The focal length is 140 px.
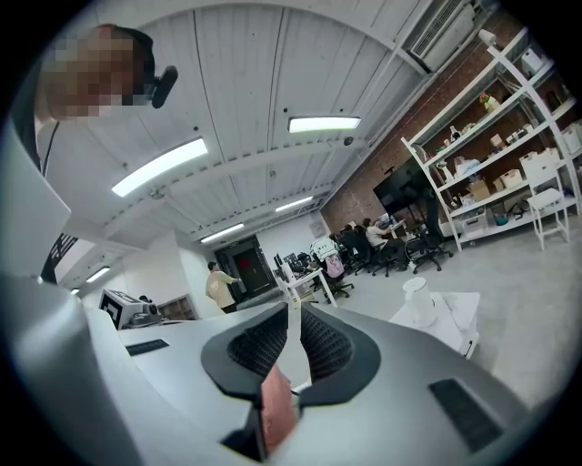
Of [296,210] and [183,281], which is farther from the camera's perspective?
[296,210]

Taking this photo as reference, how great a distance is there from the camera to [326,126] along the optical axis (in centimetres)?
164.8

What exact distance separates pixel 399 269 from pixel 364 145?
3016mm

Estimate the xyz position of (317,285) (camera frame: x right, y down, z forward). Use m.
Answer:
(0.767, 1.564, 4.084)

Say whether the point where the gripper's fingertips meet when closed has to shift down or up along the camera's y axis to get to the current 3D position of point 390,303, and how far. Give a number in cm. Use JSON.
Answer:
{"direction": "down", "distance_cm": 88.5}

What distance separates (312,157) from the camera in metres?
2.978

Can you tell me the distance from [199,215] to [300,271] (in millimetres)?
2849

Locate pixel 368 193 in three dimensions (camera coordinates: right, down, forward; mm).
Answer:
(2221, -1231, 3632)

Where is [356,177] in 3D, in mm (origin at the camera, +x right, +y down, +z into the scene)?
(1948, -1781, 3775)

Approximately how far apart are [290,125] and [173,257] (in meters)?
3.652

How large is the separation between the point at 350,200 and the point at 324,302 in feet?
11.252

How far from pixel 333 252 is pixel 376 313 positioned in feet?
4.046

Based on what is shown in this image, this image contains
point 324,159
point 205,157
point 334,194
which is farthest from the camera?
point 334,194

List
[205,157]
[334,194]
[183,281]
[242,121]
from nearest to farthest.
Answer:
[242,121] → [205,157] → [183,281] → [334,194]

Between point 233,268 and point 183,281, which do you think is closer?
point 183,281

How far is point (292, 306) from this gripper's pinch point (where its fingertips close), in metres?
3.751

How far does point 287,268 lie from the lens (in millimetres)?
2195

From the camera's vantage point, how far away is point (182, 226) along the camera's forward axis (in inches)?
118.36

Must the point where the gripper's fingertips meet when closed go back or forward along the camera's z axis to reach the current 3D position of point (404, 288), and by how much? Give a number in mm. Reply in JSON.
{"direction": "forward", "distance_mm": 521}

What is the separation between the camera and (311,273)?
2.183m

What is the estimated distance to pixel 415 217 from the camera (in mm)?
2351

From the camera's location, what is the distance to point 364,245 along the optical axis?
278.6 centimetres

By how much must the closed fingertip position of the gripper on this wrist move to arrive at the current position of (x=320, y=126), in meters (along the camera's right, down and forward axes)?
(0.398, -1.604, 1.532)

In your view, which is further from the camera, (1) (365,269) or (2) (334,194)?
(2) (334,194)

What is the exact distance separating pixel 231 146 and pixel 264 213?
2930 mm

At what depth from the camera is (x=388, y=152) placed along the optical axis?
2535 mm

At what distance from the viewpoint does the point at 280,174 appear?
314.4 centimetres
